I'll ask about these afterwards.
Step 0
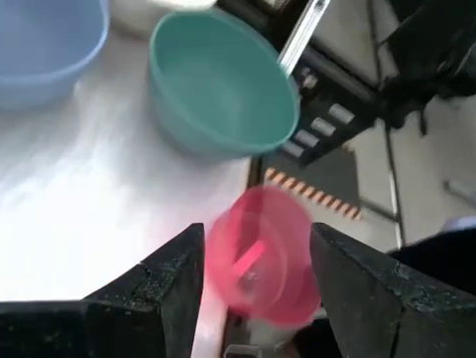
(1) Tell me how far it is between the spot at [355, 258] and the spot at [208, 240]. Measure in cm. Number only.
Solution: 22.8
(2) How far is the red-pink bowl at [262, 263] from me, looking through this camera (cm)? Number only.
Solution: 31.6
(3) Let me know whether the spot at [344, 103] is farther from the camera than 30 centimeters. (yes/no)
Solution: Yes
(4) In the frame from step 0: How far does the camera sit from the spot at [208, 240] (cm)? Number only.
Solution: 29.6
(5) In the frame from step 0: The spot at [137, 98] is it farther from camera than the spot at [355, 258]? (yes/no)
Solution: Yes
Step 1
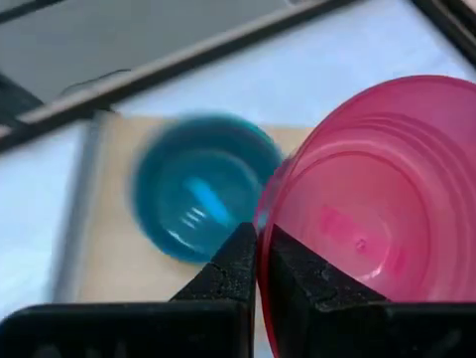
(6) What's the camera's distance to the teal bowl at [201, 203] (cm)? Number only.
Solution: 27.6
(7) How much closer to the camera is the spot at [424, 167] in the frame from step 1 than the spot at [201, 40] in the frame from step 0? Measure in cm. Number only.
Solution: 17.9
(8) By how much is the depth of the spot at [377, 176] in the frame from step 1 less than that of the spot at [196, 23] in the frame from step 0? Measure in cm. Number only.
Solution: 16.6
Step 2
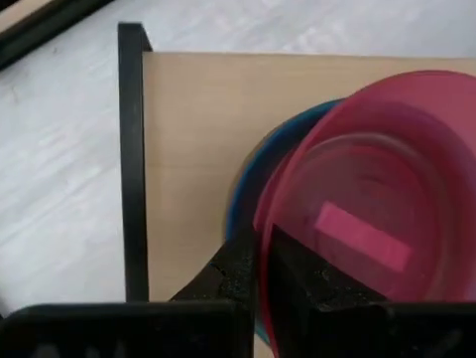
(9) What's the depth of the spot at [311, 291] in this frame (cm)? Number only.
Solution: 6.2
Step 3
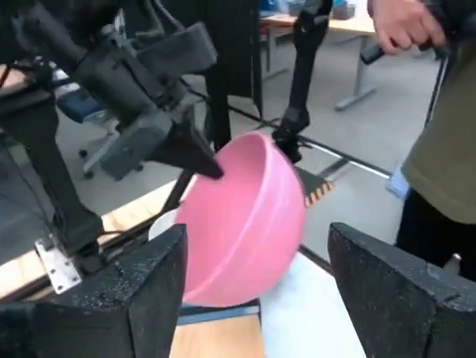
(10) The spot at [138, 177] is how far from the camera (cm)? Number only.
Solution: 250.8
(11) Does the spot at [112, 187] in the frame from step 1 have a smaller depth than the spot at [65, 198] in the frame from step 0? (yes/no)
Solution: No
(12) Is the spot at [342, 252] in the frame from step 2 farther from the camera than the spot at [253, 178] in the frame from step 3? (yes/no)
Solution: No
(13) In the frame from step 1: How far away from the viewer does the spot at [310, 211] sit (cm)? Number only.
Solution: 14.4
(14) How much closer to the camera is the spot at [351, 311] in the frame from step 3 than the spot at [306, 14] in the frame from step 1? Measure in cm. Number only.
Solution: 48.6
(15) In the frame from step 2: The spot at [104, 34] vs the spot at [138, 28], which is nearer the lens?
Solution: spot at [138, 28]
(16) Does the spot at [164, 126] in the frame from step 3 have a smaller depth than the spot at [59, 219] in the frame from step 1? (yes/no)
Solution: Yes
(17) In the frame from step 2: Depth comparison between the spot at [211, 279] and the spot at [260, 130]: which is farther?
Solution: spot at [260, 130]
